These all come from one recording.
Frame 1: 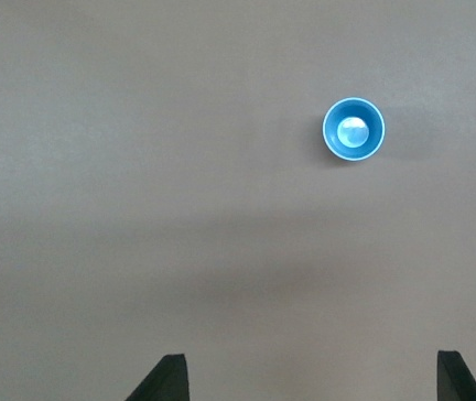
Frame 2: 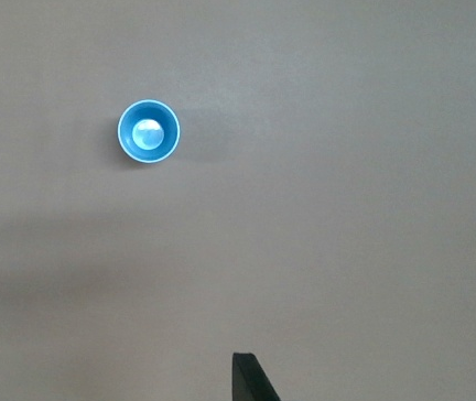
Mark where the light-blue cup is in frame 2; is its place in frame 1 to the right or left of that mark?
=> Right.
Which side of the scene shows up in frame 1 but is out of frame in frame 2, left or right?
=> Left.
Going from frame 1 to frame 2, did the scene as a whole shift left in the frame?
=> Yes.
